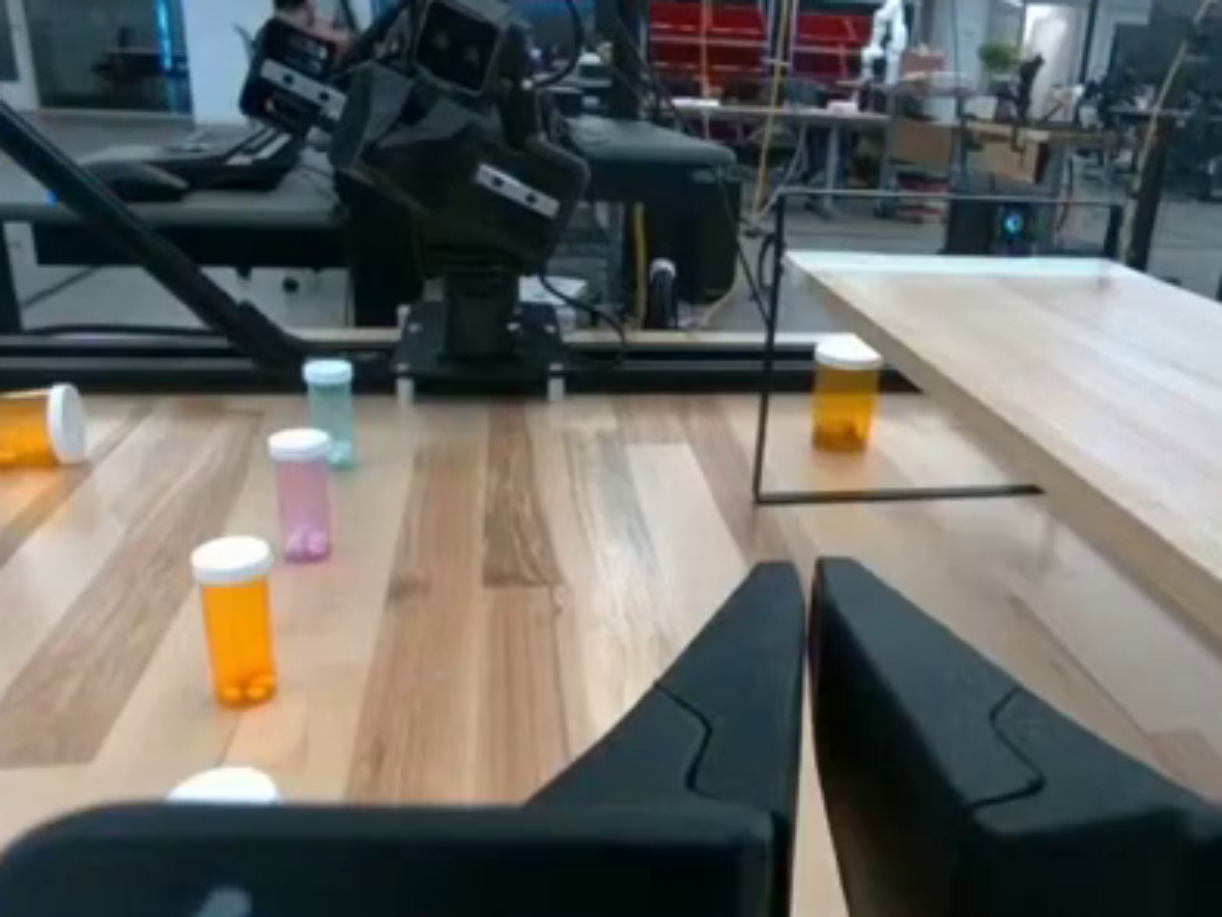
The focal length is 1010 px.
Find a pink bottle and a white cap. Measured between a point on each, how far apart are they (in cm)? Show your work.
Pink bottle: pixel (303, 446), depth ≈ 47.1 cm
White cap: pixel (234, 561), depth ≈ 36.6 cm
Gap in the image plane ≈ 4.4 cm
Depth gap = 47.1 − 36.6 = 10.5 cm
Straight-line distance = √(gap in the image plane² + depth gap²) = √(4.4² + 10.5²) = 11.4 cm
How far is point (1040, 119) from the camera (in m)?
3.934
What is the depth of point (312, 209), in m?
1.068
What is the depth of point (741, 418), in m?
0.724
